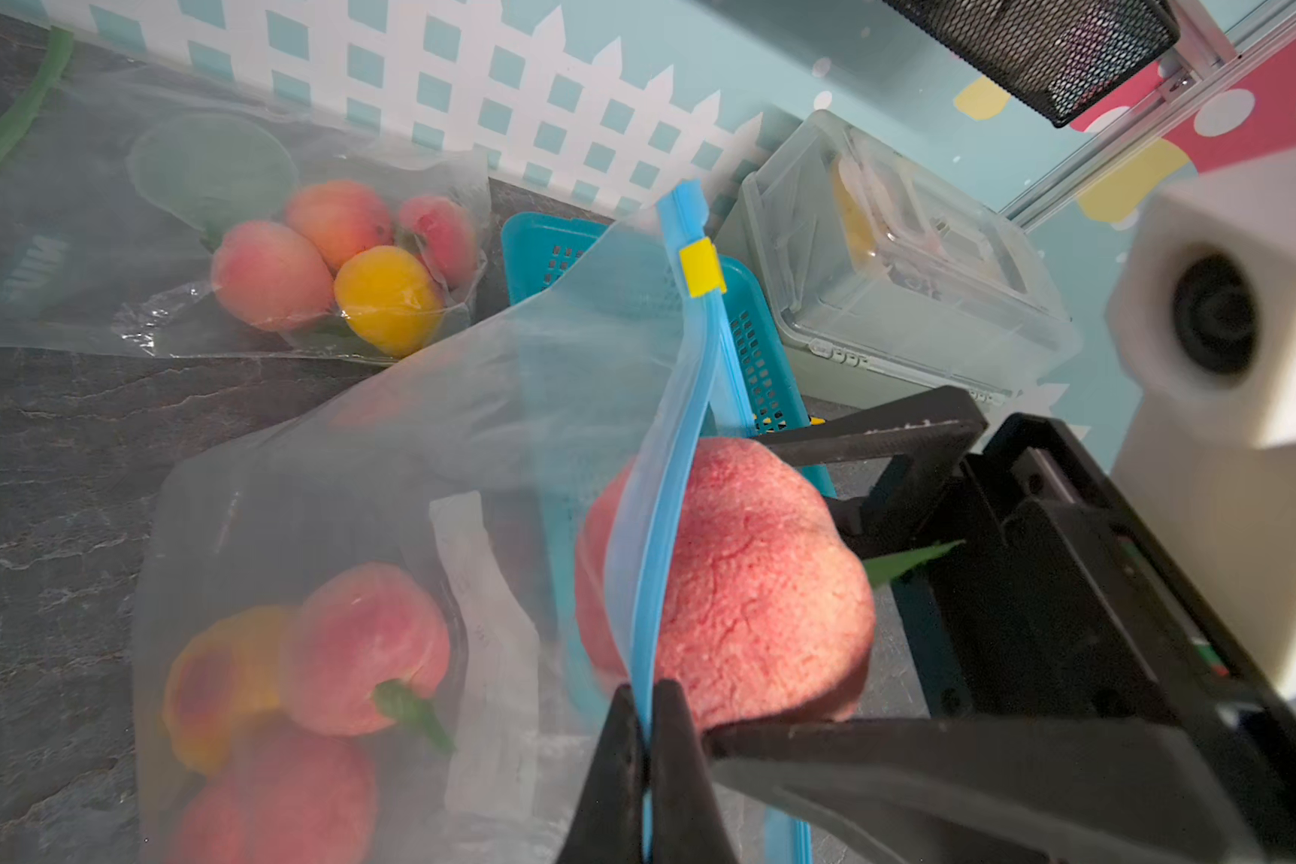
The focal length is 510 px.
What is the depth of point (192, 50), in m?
0.441
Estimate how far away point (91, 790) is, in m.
0.246
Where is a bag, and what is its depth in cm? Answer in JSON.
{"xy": [151, 159], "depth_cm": 38.0}
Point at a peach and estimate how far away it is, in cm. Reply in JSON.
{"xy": [271, 278], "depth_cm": 33.6}
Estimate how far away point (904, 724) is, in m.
0.092
